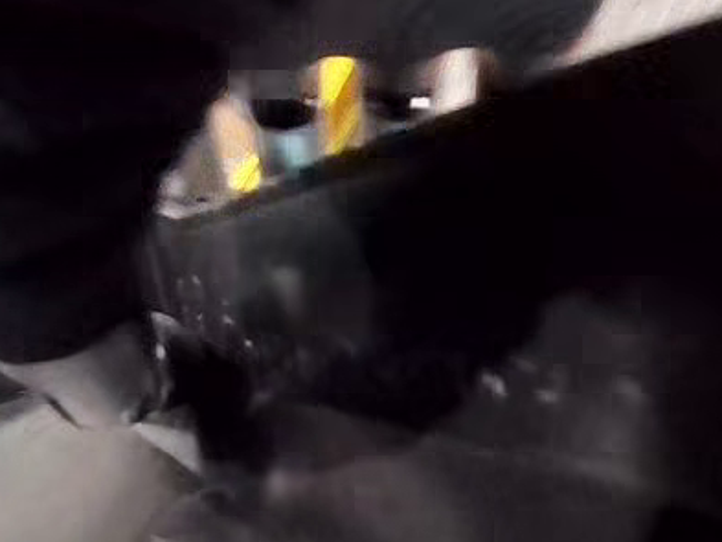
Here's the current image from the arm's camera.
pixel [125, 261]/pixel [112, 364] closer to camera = pixel [125, 261]
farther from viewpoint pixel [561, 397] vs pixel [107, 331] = pixel [107, 331]
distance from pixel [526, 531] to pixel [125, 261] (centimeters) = 6
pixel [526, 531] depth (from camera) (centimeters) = 7
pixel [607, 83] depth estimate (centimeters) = 7
